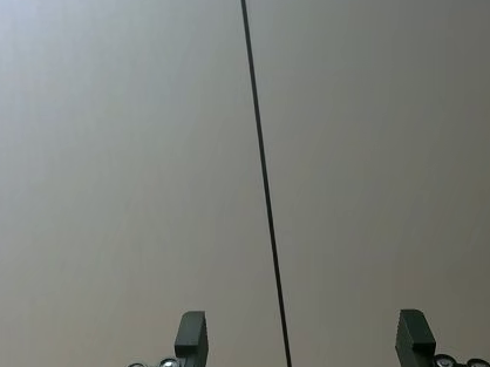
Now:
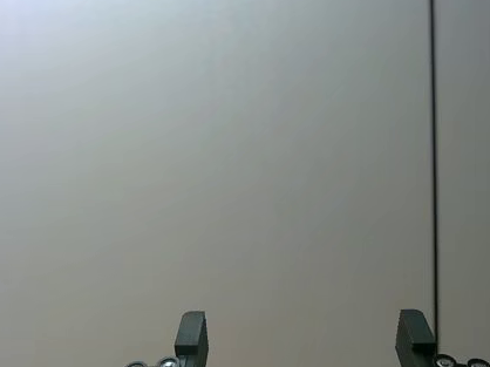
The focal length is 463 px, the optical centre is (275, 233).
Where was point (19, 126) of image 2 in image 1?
out of view
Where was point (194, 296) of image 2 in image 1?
[30, 299]
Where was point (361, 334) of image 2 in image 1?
[212, 309]
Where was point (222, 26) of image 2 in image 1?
[23, 4]
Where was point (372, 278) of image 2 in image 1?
[215, 254]
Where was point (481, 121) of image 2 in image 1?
[297, 97]
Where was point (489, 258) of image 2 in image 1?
[317, 221]
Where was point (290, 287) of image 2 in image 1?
[135, 275]
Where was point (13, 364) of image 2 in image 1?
out of view
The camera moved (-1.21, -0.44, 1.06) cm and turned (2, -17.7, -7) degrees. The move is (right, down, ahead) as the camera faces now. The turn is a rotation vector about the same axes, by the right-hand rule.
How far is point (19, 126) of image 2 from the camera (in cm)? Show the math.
Match in image 1: out of view, so can't triangulate
Depth by eye ~ 45.2 cm
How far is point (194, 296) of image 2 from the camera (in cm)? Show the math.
Match in image 1: (30, 299)
Lens distortion: small
Corrected for the turn = (30, 299) rotated by (-2, 17.7, 7) degrees = (185, 289)
Shift in x = 185 - 194 = -9 px, too small to triangulate
Depth by eye ~ 42.1 cm
